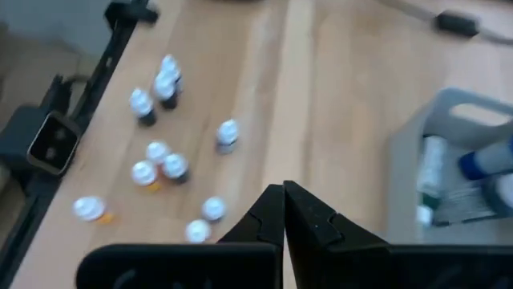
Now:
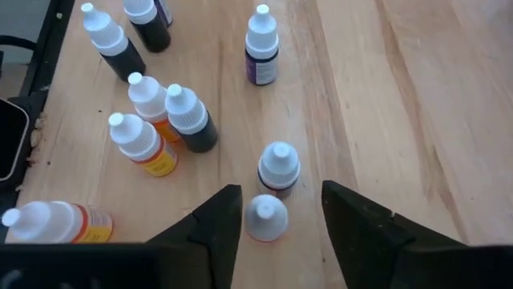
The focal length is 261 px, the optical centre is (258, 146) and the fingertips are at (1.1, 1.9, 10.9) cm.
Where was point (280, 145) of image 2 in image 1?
[215, 200]
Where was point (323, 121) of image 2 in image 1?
[251, 185]
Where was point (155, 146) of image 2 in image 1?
[153, 180]
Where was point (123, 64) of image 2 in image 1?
[145, 120]
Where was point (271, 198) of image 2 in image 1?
[204, 224]
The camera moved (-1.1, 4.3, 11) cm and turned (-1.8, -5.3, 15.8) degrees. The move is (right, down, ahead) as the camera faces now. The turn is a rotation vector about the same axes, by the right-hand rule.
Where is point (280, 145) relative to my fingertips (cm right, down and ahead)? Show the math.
In image 1: (215, 200)
Lens distortion: small
Without the rotation = (215, 200) rotated by (1.8, 5.3, -15.8) degrees = (254, 197)
Disparity in y = 197 - 145 = 52 px
Pixels from centre = 197 - 146 = 51 px
Depth = (focal length * move down - pixels from centre * move ahead) / disparity = (261 * 4.3 - 51 * 11) / 52 = (1122.3 - 561) / 52 = 561.3 / 52 = 10.8 cm
Right of the camera = (x - centre x) * depth / focal length = (280 - 258) * 10.8 / 261 = 0.9 cm
Down from the camera = (y - centre y) * depth / focal length = (145 - 146) * 10.8 / 261 = 0.0 cm
Offset = (right, down, depth) - fingertips = (0.9, 0.0, 10.8) - (1.1, 1.9, 10.9) = (-0.2, -1.9, -0.1) cm
Would the fingertips close on that exact spot? maybe
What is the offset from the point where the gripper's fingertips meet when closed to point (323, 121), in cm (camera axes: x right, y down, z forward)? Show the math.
In image 1: (251, 185)
Lens distortion: small
Without the rotation = (251, 185) rotated by (1.8, 5.3, -15.8) degrees = (285, 174)
Disparity in y = 174 - 121 = 53 px
Pixels from centre = 174 - 146 = 28 px
Depth = (focal length * move down - pixels from centre * move ahead) / disparity = (261 * 4.3 - 28 * 11) / 53 = (1122.3 - 308) / 53 = 814.3 / 53 = 15.4 cm
Right of the camera = (x - centre x) * depth / focal length = (323 - 258) * 15.4 / 261 = 3.8 cm
Down from the camera = (y - centre y) * depth / focal length = (121 - 146) * 15.4 / 261 = -1.5 cm
Offset = (right, down, depth) - fingertips = (3.8, -1.5, 15.4) - (1.1, 1.9, 10.9) = (2.7, -3.4, 4.5) cm
Would the fingertips close on that exact spot? no
